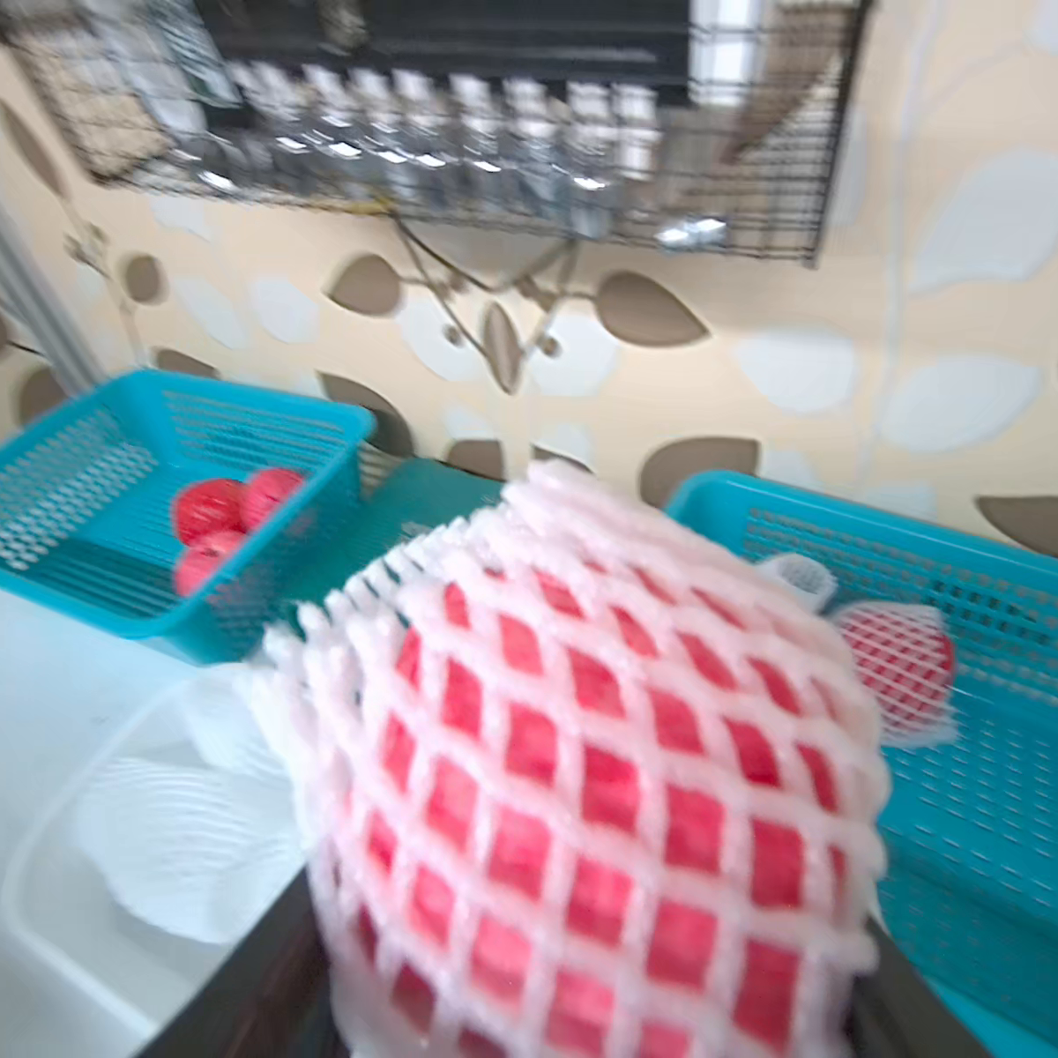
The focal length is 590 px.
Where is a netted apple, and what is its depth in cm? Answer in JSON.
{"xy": [573, 778], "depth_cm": 6.3}
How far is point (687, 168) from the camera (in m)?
0.204
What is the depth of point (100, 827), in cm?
36.0
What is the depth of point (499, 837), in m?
0.061
